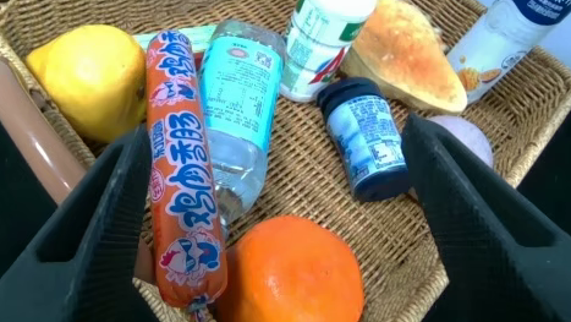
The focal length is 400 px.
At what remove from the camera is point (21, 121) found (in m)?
0.119

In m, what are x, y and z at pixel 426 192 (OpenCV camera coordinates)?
(0.040, 0.009, 0.118)

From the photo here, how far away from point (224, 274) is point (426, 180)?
86 millimetres

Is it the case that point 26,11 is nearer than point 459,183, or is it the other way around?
point 459,183

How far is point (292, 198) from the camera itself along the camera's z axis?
284 millimetres

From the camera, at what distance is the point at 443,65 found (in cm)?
34.8

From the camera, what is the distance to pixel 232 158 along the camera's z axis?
21.8cm

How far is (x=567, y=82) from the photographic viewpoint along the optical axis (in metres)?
0.376

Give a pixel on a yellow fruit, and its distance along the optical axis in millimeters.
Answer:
(93,82), 204 millimeters

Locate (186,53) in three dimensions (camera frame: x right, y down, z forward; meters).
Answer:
(-0.055, -0.059, 0.211)

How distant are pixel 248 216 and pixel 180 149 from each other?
10.5 cm

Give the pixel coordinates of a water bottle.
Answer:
(232, 99)

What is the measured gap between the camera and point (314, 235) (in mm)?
191

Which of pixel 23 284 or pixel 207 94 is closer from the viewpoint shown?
pixel 23 284

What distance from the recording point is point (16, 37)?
24.4 centimetres

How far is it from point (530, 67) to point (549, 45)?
0.161 metres

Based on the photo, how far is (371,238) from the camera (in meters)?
0.287

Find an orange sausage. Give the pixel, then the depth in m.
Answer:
(181, 161), 0.168 m

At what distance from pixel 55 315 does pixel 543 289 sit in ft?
0.275
